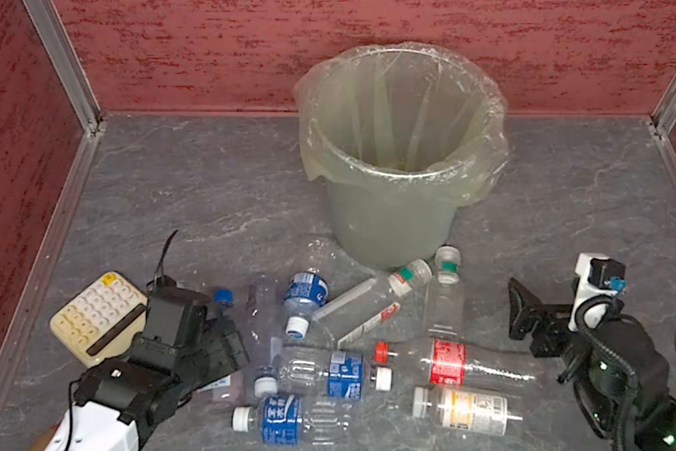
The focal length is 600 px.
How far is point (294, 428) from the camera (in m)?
0.799
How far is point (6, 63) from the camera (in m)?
0.985
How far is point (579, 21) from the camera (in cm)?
108.4
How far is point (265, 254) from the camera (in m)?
1.034
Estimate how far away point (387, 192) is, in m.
0.796
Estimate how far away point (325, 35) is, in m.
1.113
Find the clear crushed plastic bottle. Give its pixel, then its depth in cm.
(265, 301), 94.5 cm
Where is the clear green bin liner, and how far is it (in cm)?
(434, 116), 97.3 cm
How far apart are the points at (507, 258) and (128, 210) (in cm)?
68.3
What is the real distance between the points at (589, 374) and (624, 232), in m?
0.493
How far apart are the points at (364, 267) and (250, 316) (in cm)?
20.9
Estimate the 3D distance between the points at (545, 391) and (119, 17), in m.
0.949
